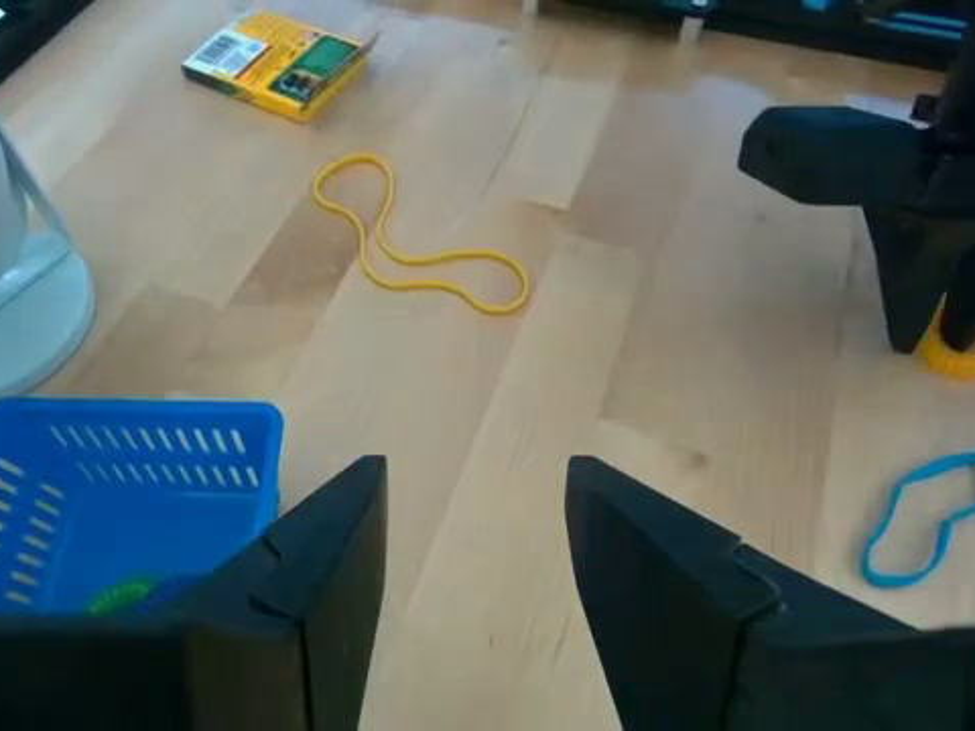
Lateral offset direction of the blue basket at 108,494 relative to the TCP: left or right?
Left.
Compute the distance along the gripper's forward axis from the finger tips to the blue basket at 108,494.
Approximately 14.7cm.
